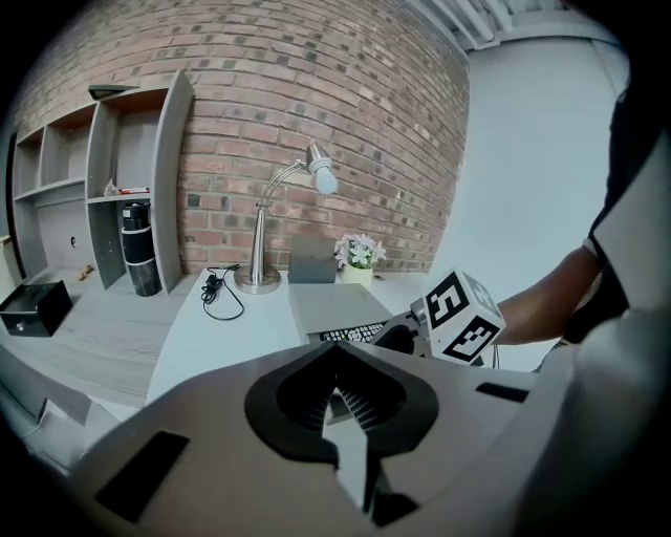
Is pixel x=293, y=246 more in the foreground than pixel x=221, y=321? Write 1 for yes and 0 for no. 0
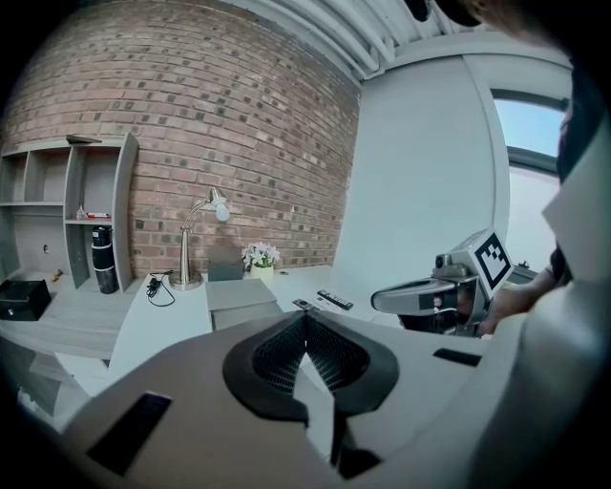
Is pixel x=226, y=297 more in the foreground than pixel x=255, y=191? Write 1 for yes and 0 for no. 1
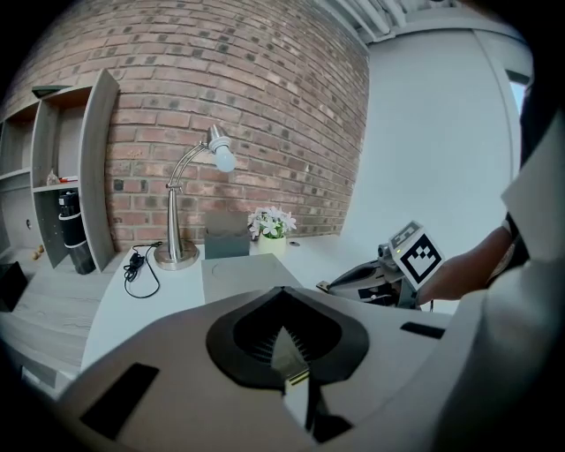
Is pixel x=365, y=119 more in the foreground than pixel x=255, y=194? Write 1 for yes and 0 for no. 0
